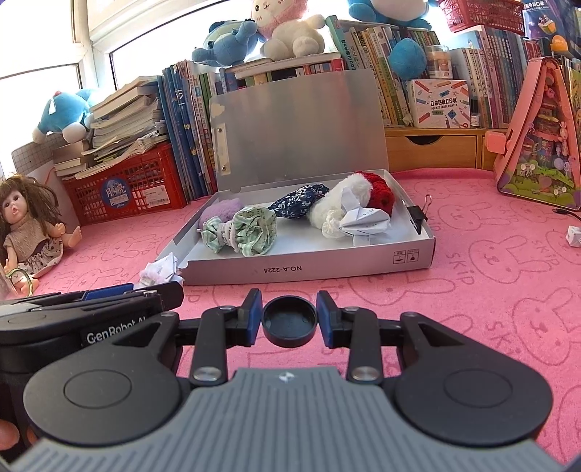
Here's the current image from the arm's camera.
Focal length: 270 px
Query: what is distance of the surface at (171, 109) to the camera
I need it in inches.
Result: 18.3 inches
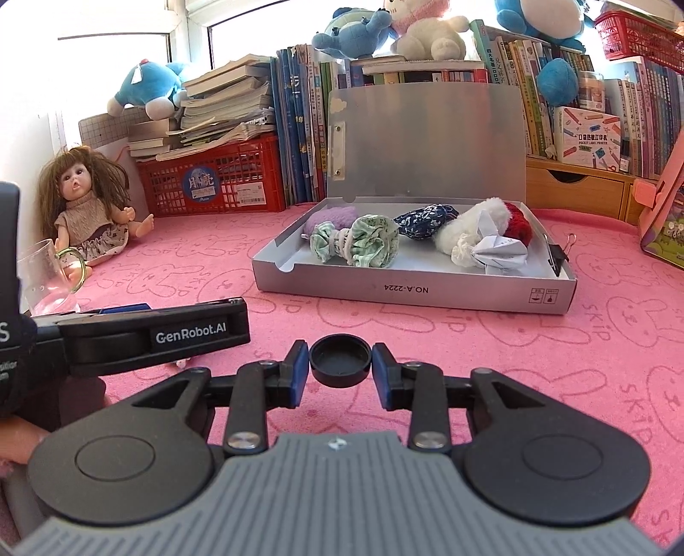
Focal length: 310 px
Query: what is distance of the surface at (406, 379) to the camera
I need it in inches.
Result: 3.9 inches
